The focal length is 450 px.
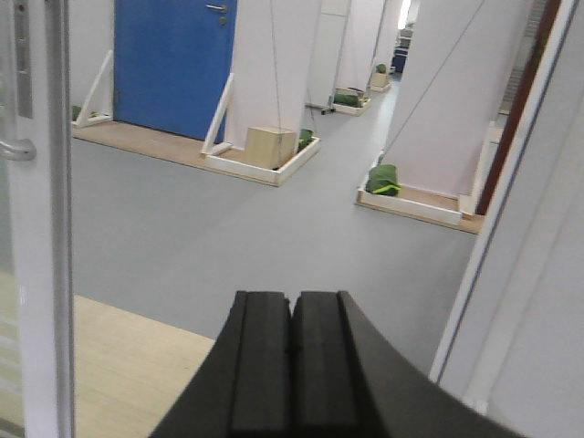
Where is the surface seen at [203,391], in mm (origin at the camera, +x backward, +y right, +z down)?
(-74, -14, 31)

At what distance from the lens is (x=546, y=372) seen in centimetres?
57.6

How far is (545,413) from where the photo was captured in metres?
0.59

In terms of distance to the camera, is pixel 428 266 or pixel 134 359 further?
pixel 428 266

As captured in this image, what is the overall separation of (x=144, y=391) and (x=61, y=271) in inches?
24.85

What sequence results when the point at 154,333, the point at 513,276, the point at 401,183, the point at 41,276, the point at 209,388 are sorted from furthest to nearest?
the point at 401,183 > the point at 154,333 > the point at 41,276 > the point at 513,276 > the point at 209,388

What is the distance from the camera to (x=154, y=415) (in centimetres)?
116.5

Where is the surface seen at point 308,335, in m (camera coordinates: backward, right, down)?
(-0.093, 0.004, 0.027)

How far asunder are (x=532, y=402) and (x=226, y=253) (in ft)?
5.10

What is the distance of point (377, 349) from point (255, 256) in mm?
1968

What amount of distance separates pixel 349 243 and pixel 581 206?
5.949ft

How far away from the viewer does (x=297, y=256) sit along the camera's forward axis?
209.4 cm

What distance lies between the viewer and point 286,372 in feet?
0.27

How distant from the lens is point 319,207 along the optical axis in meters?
2.68

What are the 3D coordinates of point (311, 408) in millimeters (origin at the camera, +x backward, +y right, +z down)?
(-74, 4, 33)

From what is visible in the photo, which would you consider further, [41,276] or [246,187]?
[246,187]

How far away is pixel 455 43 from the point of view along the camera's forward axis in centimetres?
286.2

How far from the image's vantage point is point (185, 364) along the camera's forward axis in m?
1.35

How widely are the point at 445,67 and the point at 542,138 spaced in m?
2.66

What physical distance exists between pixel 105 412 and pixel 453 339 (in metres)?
0.94

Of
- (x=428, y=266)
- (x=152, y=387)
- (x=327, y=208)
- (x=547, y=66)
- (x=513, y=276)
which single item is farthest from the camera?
(x=327, y=208)

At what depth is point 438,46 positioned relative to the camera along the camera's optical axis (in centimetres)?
289.8
